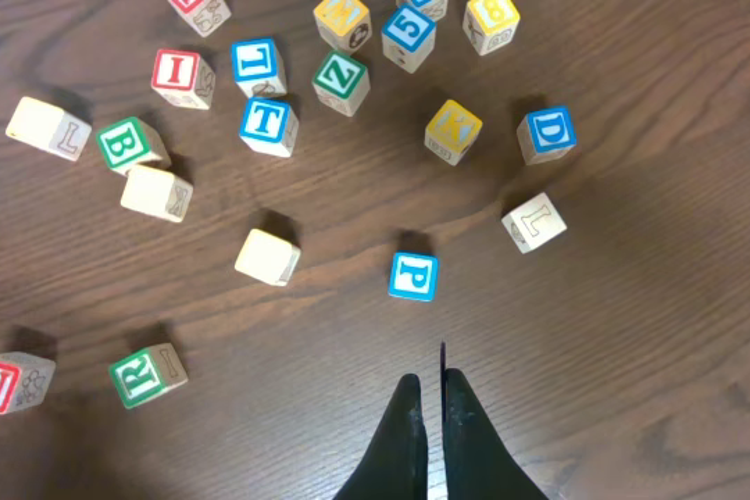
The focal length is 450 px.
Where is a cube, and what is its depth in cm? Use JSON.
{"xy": [150, 372], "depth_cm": 29.0}
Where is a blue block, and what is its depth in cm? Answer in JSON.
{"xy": [415, 268], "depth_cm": 30.7}
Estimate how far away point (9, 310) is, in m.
0.321
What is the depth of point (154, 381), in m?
0.290
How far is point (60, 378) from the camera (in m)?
0.317
